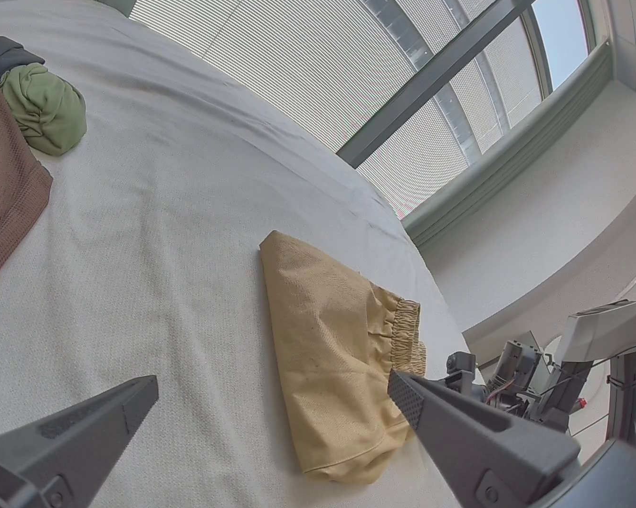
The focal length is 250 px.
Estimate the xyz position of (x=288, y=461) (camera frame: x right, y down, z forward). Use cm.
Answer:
(-1.7, 17.4, 16.7)

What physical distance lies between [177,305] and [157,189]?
13.9cm

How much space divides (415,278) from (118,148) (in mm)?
902

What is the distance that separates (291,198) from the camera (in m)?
0.461

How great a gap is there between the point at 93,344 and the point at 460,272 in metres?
2.203

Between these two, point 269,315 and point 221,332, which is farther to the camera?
point 269,315

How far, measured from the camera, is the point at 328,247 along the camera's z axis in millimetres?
454

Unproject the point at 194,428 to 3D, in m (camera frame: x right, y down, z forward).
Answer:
(-0.079, 0.122, 0.133)

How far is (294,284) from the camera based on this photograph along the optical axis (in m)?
0.255

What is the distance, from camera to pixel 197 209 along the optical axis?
0.258 meters

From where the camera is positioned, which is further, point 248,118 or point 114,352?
point 248,118

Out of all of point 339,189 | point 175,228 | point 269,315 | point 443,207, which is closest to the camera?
point 175,228

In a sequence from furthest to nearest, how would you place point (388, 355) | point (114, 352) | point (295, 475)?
point (388, 355) > point (295, 475) > point (114, 352)

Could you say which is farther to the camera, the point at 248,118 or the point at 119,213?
the point at 248,118

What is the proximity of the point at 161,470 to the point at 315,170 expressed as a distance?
2.487 ft

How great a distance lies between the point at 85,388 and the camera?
0.305ft

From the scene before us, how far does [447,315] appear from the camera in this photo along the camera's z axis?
92.8 centimetres

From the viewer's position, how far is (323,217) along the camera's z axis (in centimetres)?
53.1

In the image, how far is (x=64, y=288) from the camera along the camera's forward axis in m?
0.112

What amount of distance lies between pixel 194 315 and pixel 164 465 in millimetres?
117

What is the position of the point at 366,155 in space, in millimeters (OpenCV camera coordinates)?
(305, -585, 1430)

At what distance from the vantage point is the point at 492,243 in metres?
1.784

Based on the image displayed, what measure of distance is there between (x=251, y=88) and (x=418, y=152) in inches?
42.49
